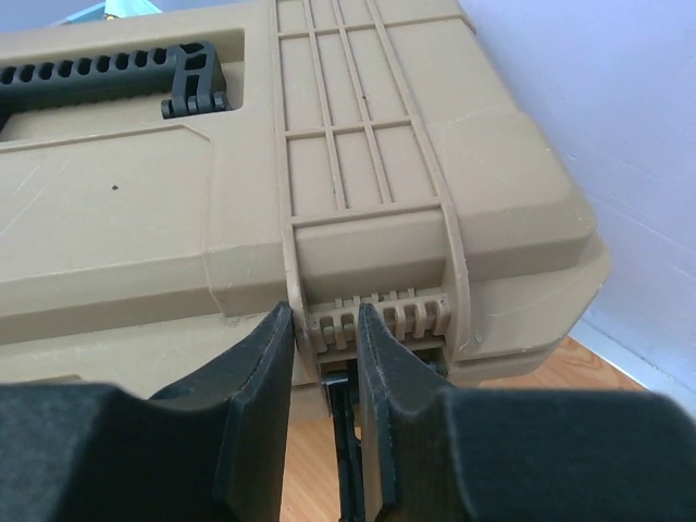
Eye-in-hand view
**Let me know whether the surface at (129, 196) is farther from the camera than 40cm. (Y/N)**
N.

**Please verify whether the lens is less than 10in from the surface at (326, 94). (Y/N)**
Y.

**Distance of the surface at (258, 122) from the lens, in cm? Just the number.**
18.8

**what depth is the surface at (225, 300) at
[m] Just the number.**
0.157

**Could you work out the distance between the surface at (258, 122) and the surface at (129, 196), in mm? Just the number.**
62

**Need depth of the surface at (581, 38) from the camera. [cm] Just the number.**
23.2

